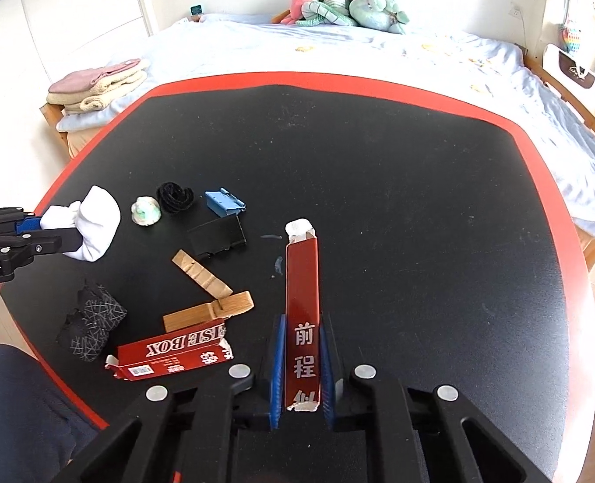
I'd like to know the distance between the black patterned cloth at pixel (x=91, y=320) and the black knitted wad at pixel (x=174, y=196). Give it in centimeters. That's roughly 12.6 centimeters.
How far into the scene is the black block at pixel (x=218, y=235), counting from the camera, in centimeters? Estimated at 19.3 centimeters.
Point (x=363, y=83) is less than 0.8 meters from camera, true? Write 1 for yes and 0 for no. 1
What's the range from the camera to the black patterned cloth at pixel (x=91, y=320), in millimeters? Approximately 146 millimeters.
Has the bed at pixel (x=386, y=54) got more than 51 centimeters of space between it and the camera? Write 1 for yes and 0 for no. 1
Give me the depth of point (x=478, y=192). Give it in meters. The depth is 0.216 meters.
